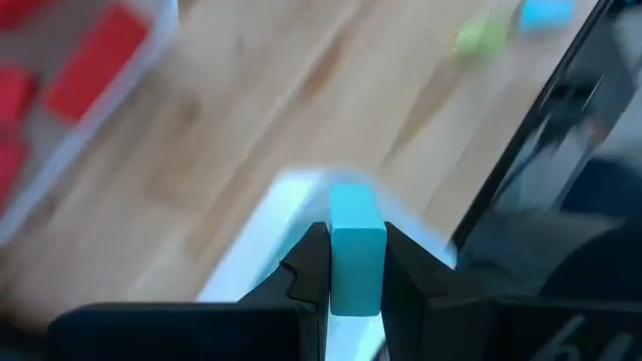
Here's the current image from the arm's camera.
Estimate the actual length of the teal block located at 357,227. Reply in plain English.
Answer:
4.3cm.
the teal block located at 357,227 how wide
Reply in plain English.
Answer:
1.4cm wide.
Depth-wise, which is further back, the red bar block located at 118,34 or the teal block located at 357,227? Reply in plain English.
Answer:
The red bar block is the more distant one.
